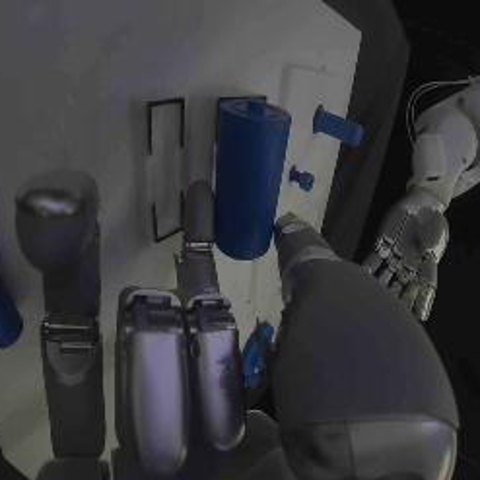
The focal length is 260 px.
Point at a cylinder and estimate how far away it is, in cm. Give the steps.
Position in the image: (245, 173)
Edge pixels: (213, 177), (281, 180)
Size in pixels = √((281 − 213)² + (180 − 177)²) = 68 px
True size ≈ 3.2 cm
Depth = focal length × true size ÷ size in pixels = 260 × 3.2 ÷ 68 = 12.2 cm
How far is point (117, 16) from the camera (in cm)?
7.9
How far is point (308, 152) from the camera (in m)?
0.231
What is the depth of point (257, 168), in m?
0.112
